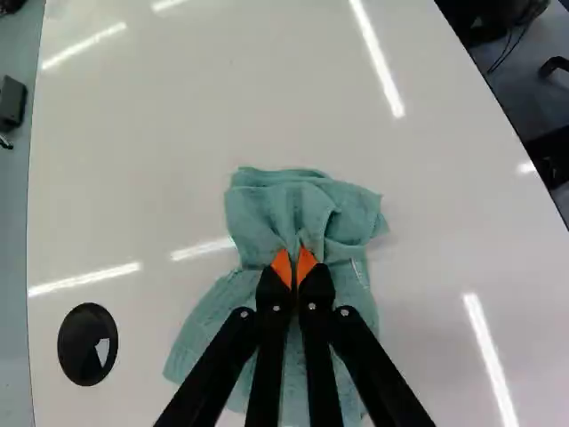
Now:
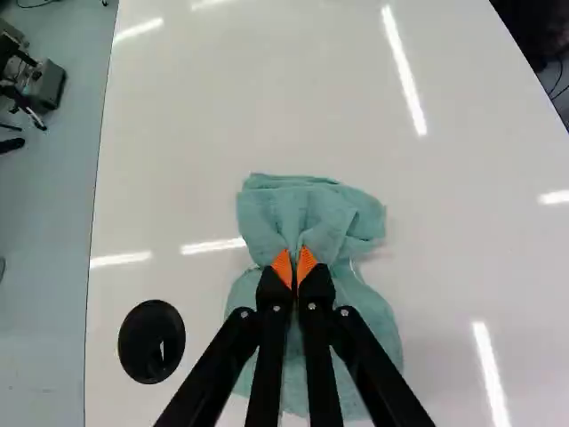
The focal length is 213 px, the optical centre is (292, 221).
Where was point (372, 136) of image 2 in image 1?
[289, 111]
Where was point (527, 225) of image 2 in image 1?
[442, 183]
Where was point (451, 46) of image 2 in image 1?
[364, 9]
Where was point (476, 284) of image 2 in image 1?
[392, 248]
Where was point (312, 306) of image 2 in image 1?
on the gripper
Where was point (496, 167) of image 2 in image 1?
[410, 128]
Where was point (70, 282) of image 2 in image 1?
hidden
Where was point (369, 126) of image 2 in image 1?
[285, 101]
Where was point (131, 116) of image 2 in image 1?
[53, 120]
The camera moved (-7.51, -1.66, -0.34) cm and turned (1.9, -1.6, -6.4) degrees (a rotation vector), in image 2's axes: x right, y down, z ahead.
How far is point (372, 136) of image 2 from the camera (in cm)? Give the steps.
Same point in image 1: (289, 111)
Lens distortion: small
With the camera's turn undone = (289, 111) rotated by (-1.9, 1.6, 6.4) degrees = (307, 120)
Shift in x = 307 - 372 = -65 px
Pixels from centre = 307 - 292 = 15 px
Depth = (focal length * move right - pixels from centre * move ahead) / shift = (213 * (-7.51) - 15 * (-0.34)) / (-65) = (-1599.63 - (-5.1)) / (-65) = -1594.53 / (-65) = 24.5 cm
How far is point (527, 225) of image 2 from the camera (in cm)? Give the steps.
Same point in image 1: (442, 183)
Lens distortion: too large to triangulate
Depth by eye ~ 19.4 cm
